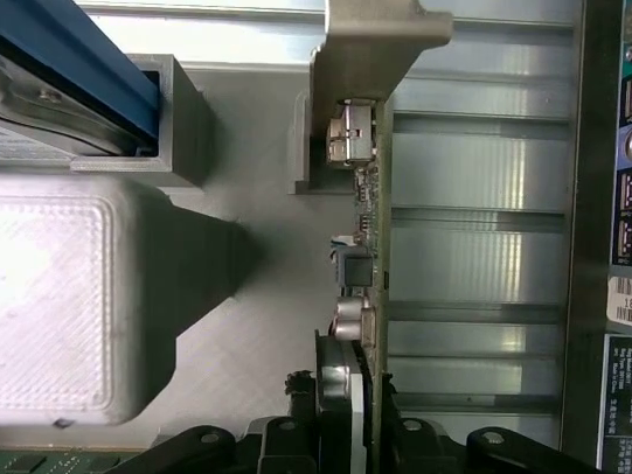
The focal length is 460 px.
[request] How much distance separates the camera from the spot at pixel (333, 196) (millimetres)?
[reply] 190 mm
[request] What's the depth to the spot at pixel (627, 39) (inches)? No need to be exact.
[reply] 7 in
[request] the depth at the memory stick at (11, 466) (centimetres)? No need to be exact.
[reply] 17 cm
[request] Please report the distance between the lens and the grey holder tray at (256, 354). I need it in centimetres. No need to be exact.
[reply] 19 cm
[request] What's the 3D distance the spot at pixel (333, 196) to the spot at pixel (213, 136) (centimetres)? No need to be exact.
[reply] 5 cm
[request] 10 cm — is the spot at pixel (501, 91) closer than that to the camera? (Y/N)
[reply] N
